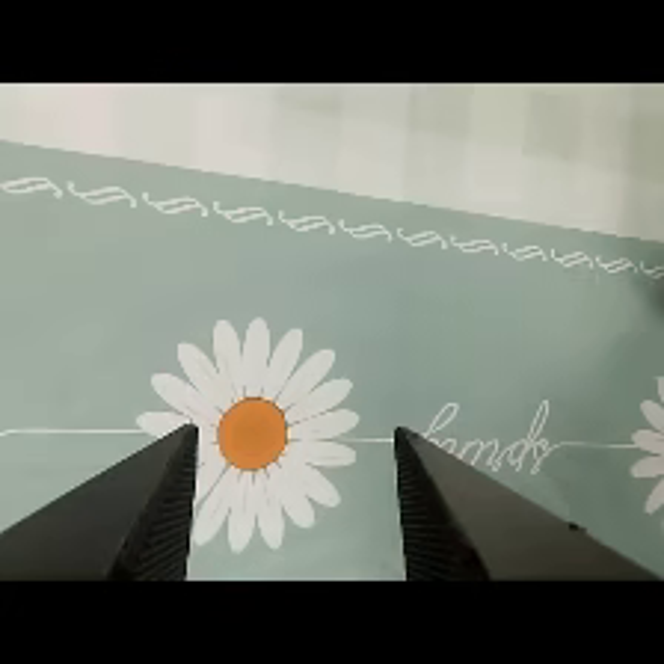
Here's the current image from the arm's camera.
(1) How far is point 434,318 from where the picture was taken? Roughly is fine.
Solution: It's roughly 41 cm from the lens.
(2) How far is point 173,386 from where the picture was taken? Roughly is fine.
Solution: Depth: 36 cm.
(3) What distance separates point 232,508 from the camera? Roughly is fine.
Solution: Maybe 37 cm.
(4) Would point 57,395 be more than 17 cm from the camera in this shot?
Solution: Yes.
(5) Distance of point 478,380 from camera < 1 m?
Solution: Yes.
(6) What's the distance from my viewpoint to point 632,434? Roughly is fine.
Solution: Its depth is about 46 cm.
